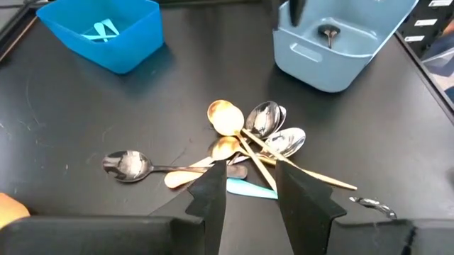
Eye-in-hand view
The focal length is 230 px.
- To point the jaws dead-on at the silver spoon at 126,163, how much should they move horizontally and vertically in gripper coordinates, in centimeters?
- Move the gripper 13.0 centimeters to the left and 7.2 centimeters down.
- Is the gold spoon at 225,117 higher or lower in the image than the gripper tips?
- In the image, the gold spoon at 225,117 appears higher than the gripper tips.
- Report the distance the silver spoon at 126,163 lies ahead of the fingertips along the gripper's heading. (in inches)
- About 5.5 inches, forward only.
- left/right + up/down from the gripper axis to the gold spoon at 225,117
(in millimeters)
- To center the gold spoon at 225,117 on the tool axis, the gripper moves 15 millimeters to the left and 27 millimeters down.
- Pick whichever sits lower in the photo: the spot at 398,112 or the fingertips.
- In the photo, the fingertips appear lower than the spot at 398,112.
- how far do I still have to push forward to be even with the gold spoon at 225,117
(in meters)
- 0.174 meters along the approach axis.
